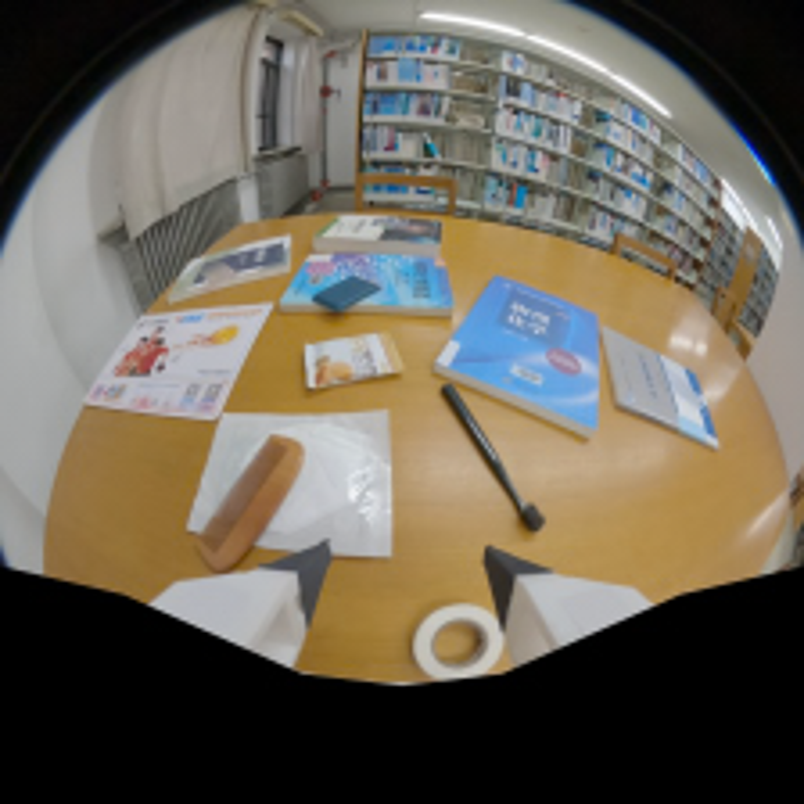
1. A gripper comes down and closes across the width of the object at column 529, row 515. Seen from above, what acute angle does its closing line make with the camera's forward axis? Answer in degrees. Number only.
68
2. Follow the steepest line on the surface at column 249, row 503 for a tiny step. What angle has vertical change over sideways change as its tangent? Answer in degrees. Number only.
2
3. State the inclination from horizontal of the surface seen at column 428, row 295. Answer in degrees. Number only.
1
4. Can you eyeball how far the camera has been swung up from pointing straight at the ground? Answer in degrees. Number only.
40
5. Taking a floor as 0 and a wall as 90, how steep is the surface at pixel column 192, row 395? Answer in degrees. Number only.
0
